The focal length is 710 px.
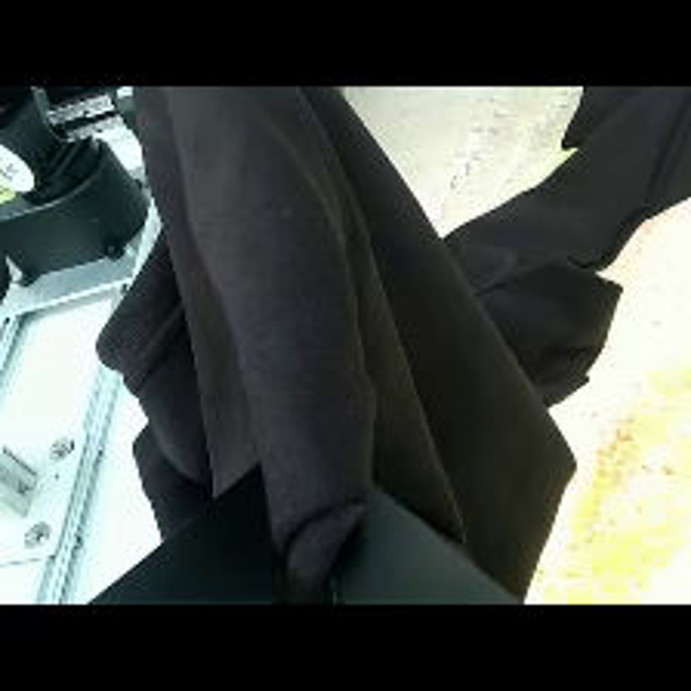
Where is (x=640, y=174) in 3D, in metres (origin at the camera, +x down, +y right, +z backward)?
(-0.148, 0.240, -0.501)

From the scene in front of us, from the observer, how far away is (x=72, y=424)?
1.935 feet

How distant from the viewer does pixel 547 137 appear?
0.579 meters

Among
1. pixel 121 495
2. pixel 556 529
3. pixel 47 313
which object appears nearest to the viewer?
pixel 556 529

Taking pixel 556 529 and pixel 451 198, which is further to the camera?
pixel 451 198

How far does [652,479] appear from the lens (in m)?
0.374

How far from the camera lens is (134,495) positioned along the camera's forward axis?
1.686 feet

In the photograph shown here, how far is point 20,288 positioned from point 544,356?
0.540 meters

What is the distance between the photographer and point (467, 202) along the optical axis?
568 millimetres

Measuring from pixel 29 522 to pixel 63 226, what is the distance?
295 millimetres

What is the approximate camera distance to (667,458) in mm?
379

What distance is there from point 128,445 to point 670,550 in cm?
37.5

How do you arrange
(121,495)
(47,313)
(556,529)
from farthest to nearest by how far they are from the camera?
(47,313), (121,495), (556,529)

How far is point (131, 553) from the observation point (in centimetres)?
48.2

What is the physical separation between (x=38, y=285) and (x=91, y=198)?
0.386ft

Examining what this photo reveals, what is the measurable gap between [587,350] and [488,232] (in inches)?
4.90

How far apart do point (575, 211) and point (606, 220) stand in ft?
0.078

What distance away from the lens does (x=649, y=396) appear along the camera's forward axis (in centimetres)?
40.4

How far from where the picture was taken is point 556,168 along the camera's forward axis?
0.544m

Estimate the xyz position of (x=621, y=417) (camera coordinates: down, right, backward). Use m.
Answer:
(0.020, 0.183, -0.403)

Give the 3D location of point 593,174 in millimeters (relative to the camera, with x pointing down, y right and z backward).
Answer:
(-153, 214, -517)

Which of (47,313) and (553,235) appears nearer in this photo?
(553,235)

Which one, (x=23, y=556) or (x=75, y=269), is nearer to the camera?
(x=23, y=556)
